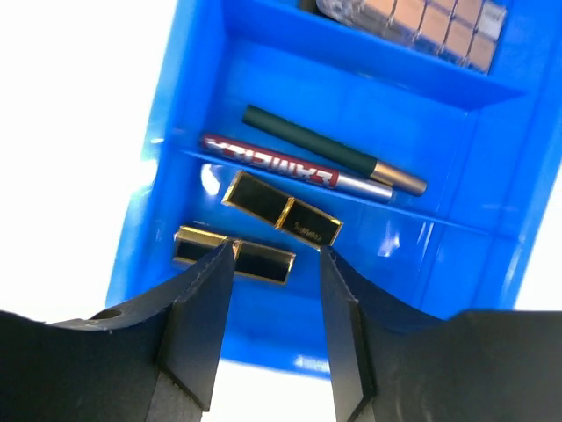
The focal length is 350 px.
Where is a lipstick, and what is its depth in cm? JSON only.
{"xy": [244, 153], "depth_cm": 22.2}
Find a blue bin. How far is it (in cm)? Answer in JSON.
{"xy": [448, 250], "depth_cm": 23.1}
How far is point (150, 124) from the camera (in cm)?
14.8
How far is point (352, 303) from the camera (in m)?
0.08
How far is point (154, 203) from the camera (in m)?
0.16
